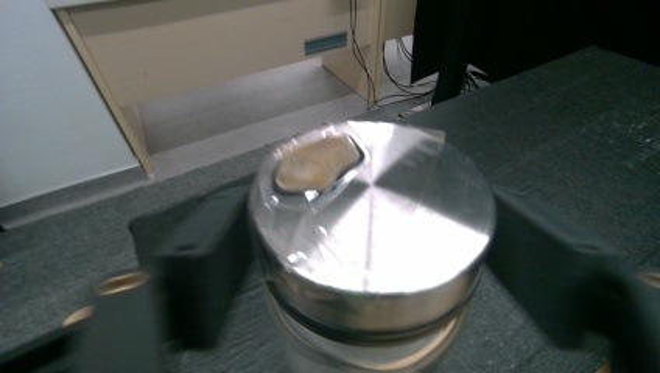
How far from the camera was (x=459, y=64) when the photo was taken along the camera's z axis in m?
1.24

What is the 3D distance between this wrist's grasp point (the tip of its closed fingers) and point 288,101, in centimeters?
206.1

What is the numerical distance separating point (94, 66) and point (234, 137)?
71.8 centimetres

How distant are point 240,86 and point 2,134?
1.29 m

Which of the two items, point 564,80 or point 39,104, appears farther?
point 39,104

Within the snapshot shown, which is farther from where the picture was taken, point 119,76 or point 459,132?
point 119,76

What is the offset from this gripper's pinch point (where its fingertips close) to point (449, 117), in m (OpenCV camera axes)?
(0.123, -0.086, 0.264)

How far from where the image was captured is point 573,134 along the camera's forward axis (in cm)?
35.5

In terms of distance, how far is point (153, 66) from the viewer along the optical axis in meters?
1.33

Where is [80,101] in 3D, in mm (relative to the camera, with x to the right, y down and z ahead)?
(-945, -322, 1266)

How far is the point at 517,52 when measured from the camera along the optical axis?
3.775 feet

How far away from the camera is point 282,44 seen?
1.55 m

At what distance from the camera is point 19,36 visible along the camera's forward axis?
107.8 cm

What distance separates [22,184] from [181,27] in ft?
2.91

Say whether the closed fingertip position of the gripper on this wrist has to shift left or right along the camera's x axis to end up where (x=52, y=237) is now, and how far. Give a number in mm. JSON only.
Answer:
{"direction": "left", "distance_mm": 261}

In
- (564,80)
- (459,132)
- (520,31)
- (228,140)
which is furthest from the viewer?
(228,140)

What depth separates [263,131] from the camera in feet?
6.13

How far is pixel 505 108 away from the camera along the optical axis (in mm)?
391

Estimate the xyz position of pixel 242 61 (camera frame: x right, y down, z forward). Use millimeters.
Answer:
(-394, -561, 1504)

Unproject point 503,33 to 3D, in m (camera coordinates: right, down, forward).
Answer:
(0.603, -0.536, 1.169)

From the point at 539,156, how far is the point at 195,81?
1434 millimetres

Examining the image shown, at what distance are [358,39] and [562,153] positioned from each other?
5.103 feet

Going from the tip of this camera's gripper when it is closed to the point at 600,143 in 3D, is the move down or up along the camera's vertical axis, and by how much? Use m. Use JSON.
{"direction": "up", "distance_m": 0.052}

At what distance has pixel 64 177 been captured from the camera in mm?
1397

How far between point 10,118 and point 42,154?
0.537 ft

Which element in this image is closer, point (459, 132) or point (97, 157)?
point (459, 132)

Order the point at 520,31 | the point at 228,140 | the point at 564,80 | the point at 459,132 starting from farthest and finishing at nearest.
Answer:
1. the point at 228,140
2. the point at 520,31
3. the point at 564,80
4. the point at 459,132
